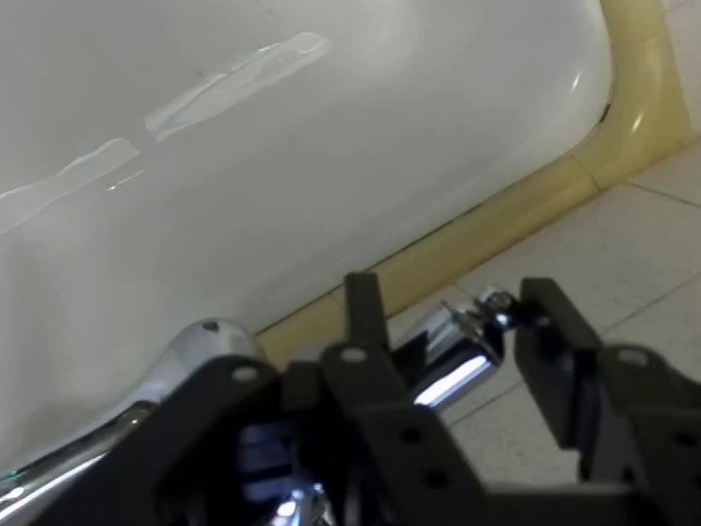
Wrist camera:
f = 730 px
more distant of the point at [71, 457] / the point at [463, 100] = The point at [463, 100].
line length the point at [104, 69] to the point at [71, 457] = 31.9 centimetres.
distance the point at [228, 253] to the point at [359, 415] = 32.6 centimetres.
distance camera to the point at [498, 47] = 43.9 centimetres.
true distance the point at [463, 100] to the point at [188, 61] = 17.9 centimetres.
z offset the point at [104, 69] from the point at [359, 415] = 35.5 centimetres.
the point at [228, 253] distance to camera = 42.0 centimetres.
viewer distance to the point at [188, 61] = 47.3 centimetres.
